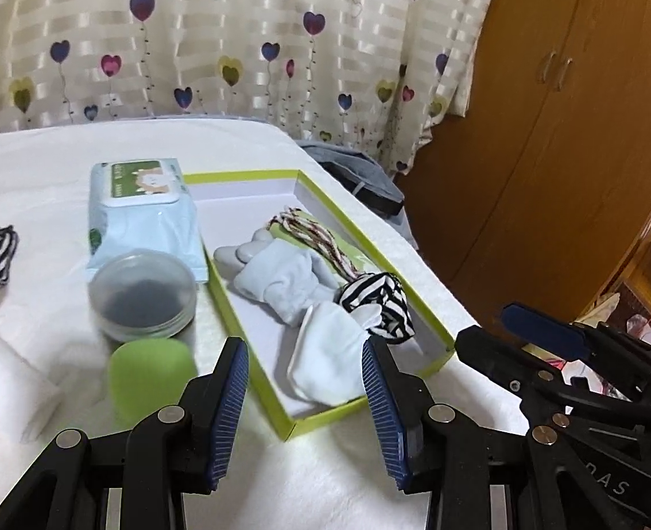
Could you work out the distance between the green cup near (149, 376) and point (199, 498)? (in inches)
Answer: 3.1 in
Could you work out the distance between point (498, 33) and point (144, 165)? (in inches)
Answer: 40.0 in
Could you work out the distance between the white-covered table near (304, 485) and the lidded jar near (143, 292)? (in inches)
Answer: 6.0 in
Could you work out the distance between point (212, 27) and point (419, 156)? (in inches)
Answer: 30.7 in
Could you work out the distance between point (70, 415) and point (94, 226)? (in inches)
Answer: 6.0 in
